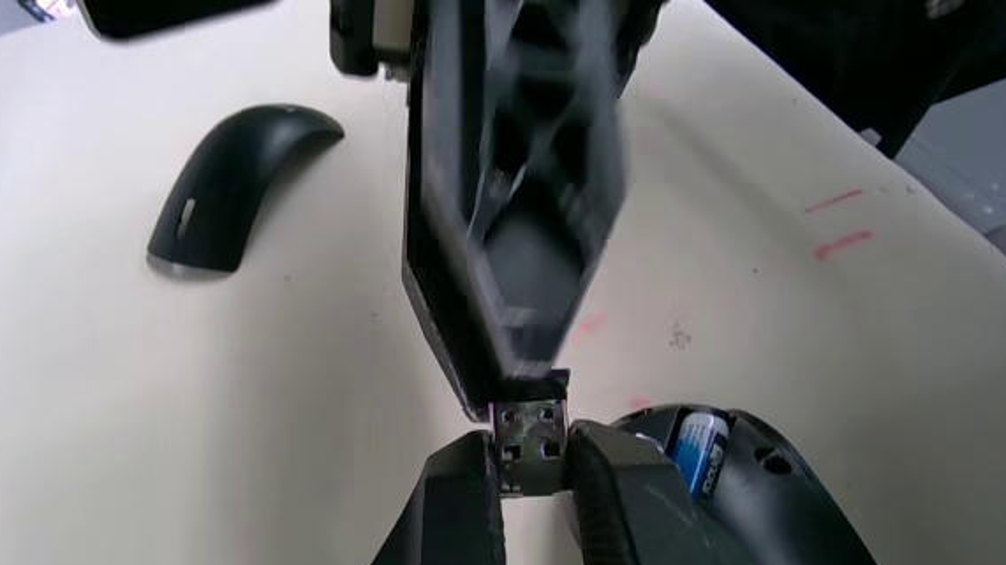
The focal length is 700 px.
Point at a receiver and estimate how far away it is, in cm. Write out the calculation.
Location: (532, 440)
Edge pixels: (529, 402), (529, 495)
Apparent size = 495 − 402 = 93 px
Physical size ≈ 1.3 cm
Distance from the camera = focal length × physical size ÷ apparent size = 700 × 1.3 ÷ 93 = 9.8 cm
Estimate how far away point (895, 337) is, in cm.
20.9
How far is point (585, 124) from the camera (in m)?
0.086
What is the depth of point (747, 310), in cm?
22.7
